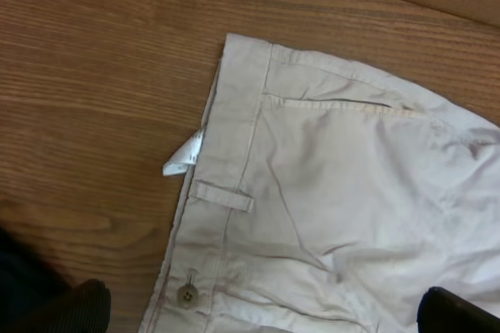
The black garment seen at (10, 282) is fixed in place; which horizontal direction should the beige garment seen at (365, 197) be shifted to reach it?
left
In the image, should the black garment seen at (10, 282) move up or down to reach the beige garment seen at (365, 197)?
up
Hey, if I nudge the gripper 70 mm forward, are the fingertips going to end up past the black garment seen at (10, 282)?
No
